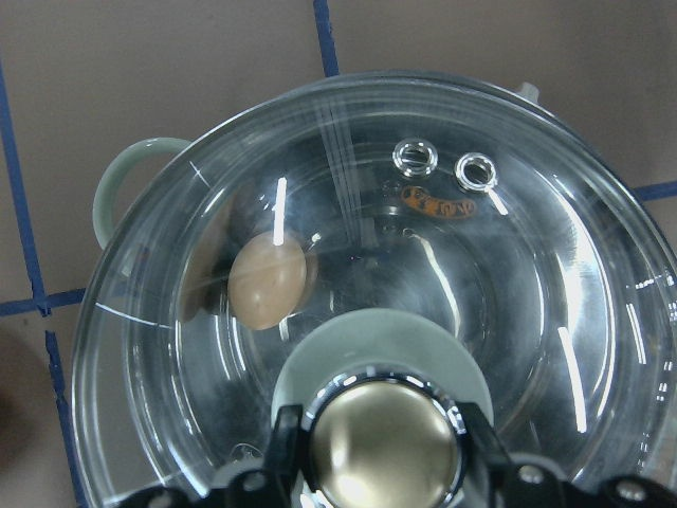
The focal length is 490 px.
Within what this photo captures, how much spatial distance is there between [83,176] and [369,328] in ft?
0.931

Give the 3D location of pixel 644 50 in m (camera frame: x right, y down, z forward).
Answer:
(0.203, -0.136, 0.327)

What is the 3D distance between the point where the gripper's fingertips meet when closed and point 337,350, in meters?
0.029

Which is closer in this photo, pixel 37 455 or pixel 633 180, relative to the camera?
pixel 633 180

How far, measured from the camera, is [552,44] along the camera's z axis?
33.1 cm

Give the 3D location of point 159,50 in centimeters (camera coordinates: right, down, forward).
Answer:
(-13.0, -14.5, 35.1)

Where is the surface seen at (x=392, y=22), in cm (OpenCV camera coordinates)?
(3.6, -15.9, 33.9)

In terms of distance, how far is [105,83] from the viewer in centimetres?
35.4

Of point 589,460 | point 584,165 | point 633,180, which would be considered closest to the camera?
point 584,165

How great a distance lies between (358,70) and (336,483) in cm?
27.9

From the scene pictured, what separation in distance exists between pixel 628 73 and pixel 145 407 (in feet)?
1.166

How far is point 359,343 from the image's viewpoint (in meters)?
0.169

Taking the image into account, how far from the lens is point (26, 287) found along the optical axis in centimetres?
36.4

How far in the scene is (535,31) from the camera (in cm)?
33.2

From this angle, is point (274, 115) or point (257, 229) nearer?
point (274, 115)

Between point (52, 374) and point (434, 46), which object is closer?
point (434, 46)

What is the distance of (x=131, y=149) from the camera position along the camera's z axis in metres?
0.229

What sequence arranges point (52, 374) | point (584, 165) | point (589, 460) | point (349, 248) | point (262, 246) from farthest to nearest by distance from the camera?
point (52, 374) → point (349, 248) → point (262, 246) → point (589, 460) → point (584, 165)

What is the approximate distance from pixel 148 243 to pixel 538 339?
21.0cm

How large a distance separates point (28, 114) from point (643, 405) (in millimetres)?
423

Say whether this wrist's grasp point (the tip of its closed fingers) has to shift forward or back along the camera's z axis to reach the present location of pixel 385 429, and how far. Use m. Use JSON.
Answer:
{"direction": "back", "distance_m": 0.021}

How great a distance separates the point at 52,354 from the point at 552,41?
1.376 feet

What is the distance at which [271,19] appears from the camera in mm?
344

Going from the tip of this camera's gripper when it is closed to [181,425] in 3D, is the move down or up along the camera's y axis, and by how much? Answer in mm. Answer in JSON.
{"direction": "down", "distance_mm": 23}

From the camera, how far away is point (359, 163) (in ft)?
0.797

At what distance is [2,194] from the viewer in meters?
0.363

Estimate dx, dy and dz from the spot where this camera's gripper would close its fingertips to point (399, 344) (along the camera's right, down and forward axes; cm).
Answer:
(0.8, -2.7, 0.9)
